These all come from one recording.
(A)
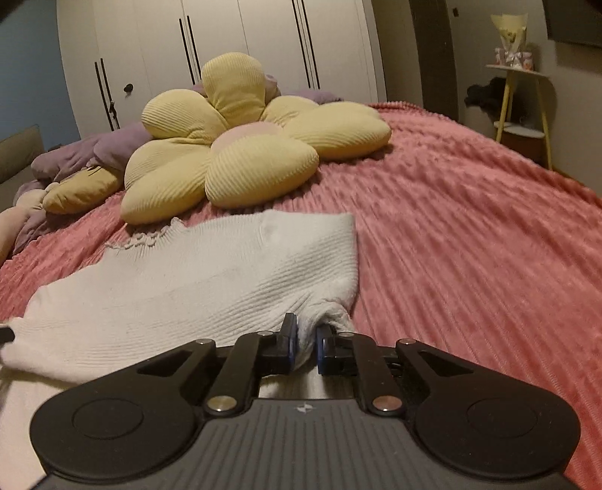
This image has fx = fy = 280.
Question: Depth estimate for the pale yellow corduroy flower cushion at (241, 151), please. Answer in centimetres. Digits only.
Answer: 33.6

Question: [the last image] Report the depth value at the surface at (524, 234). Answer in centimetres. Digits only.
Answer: 18.7

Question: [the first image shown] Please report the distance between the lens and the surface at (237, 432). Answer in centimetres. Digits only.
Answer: 4.7

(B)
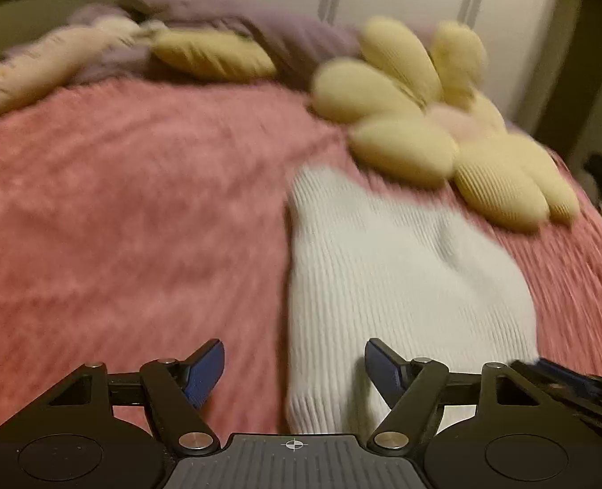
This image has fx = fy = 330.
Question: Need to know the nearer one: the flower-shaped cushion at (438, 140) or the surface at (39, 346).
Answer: surface at (39, 346)

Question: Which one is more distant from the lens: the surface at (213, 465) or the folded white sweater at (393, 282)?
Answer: folded white sweater at (393, 282)

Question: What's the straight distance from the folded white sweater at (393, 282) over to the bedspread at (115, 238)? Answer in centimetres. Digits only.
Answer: 24.1

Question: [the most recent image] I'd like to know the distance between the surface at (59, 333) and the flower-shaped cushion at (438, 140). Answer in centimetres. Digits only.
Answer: 48.6

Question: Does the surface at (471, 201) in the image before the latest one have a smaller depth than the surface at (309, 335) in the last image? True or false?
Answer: False

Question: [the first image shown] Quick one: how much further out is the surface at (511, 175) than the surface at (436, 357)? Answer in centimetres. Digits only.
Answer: 18.9

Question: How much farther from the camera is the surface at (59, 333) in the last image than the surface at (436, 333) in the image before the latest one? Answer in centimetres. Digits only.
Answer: 4.5

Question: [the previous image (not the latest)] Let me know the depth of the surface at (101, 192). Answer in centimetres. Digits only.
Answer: 58.0

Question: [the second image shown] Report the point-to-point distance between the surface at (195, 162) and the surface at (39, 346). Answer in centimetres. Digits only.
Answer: 26.8

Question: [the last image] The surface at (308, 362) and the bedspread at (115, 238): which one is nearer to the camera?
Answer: surface at (308, 362)

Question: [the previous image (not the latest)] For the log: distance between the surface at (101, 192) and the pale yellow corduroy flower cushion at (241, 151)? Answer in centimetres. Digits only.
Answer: 51.6

